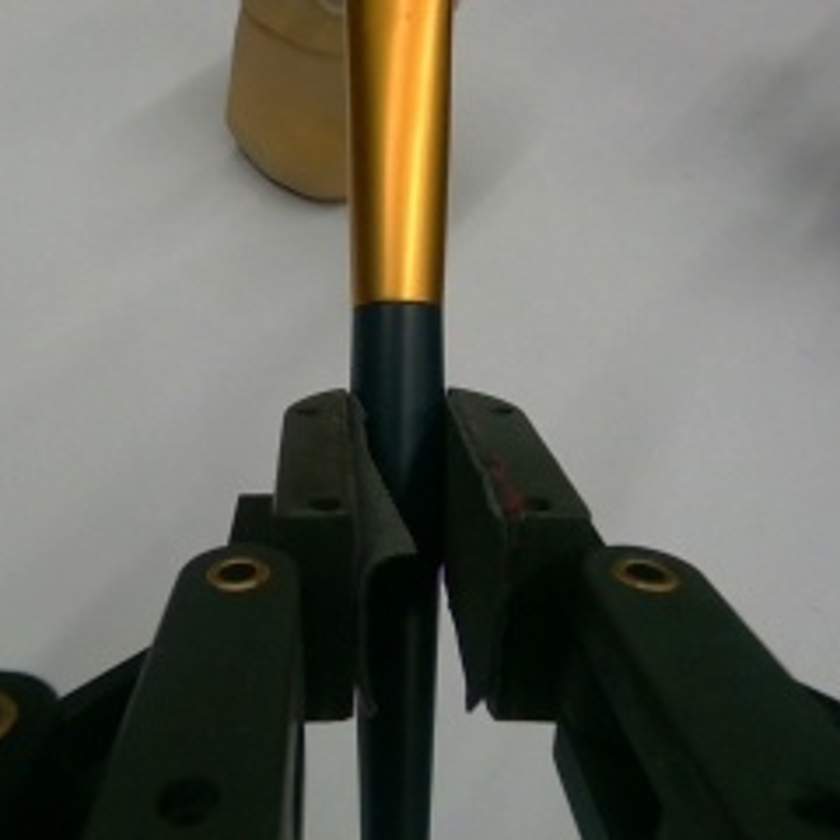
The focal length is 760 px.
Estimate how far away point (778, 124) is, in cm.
33.6
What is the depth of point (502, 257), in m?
0.283
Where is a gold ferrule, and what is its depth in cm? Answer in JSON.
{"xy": [400, 253], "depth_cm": 8.7}
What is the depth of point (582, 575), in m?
0.071
